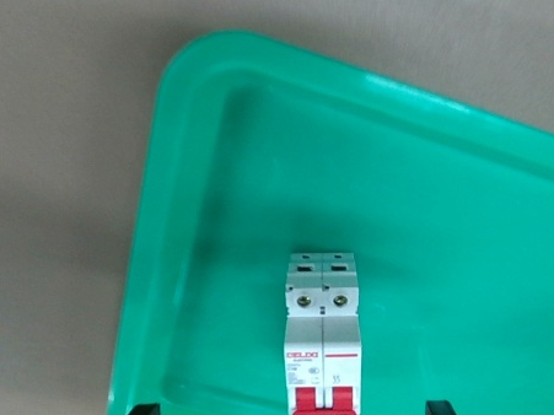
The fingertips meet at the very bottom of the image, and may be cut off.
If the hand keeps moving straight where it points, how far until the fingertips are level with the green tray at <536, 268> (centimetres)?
I'd say 11.2 centimetres.
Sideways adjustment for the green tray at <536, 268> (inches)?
Something like 5.3 inches right.
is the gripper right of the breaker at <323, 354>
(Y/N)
N
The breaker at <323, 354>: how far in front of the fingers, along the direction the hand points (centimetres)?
It's 5.6 centimetres.
